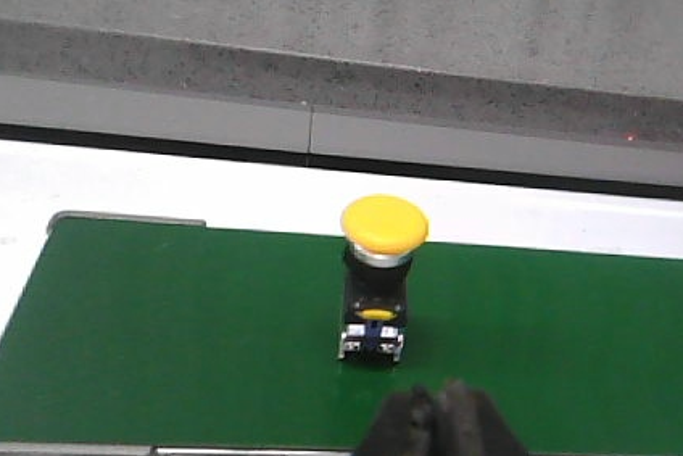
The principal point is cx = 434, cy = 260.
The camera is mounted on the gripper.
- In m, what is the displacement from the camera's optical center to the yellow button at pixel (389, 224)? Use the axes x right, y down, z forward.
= [-0.020, -0.016, 0.345]
